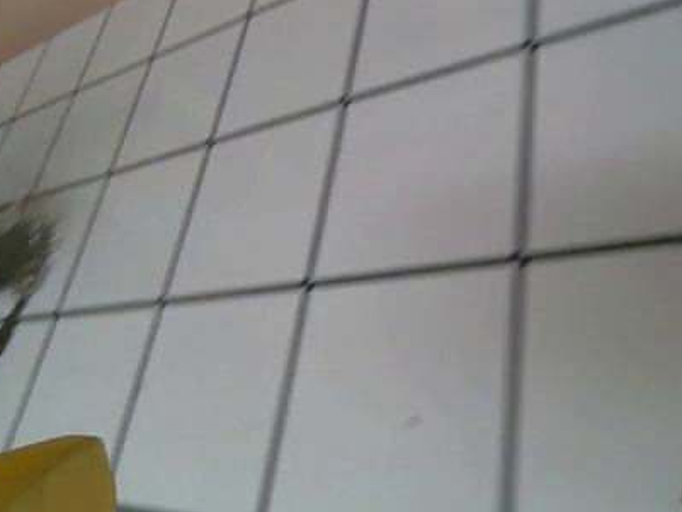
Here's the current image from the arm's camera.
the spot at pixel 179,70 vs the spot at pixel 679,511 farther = the spot at pixel 179,70
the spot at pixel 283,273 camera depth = 31.2 centimeters
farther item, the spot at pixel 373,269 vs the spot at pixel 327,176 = the spot at pixel 327,176
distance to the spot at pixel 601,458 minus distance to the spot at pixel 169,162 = -22.3 centimeters
